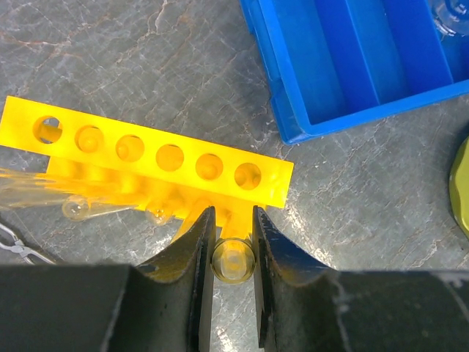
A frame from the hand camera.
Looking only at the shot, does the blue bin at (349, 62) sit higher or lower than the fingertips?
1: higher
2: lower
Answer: 1
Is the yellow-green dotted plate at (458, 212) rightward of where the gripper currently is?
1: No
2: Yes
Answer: 2
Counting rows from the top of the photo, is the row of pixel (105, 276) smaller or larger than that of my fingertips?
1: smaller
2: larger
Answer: 2
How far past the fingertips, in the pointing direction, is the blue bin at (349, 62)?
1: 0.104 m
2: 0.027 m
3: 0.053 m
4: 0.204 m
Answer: 4
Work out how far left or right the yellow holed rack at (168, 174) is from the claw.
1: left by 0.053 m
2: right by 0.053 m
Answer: 1
